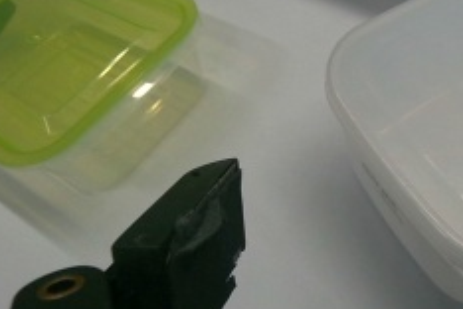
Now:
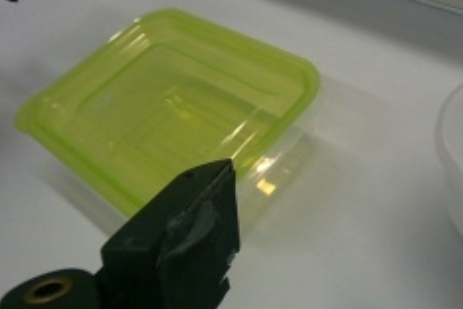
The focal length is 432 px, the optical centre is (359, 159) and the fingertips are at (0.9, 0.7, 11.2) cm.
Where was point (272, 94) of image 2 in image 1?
[148, 29]
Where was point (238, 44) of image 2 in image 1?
out of view
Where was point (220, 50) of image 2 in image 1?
out of view
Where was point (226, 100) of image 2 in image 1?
[102, 37]
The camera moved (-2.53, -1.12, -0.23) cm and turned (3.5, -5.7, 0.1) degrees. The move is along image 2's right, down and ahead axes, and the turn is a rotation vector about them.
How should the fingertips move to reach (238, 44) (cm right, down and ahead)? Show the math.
In image 1: out of view, so can't triangulate
Estimated depth ≈ 23.8 cm
Right of the camera = (x - centre x) × depth / focal length = (238 - 359) × 23.8 / 432 = -6.7 cm
Down from the camera = (y - centre y) × depth / focal length = (44 - 159) × 23.8 / 432 = -6.3 cm
Offset = (right, down, depth) - fingertips = (-6.7, -6.3, 23.8) - (0.9, 0.7, 11.2) = (-7.6, -7.0, 12.6) cm
Between the fingers? no
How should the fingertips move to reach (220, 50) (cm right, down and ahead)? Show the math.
In image 1: out of view, so can't triangulate
Estimated depth ≈ 24.8 cm
Right of the camera = (x - centre x) × depth / focal length = (220 - 359) × 24.8 / 432 = -8.0 cm
Down from the camera = (y - centre y) × depth / focal length = (50 - 159) × 24.8 / 432 = -6.3 cm
Offset = (right, down, depth) - fingertips = (-8.0, -6.3, 24.8) - (0.9, 0.7, 11.2) = (-8.9, -7.0, 13.6) cm
Between the fingers? no
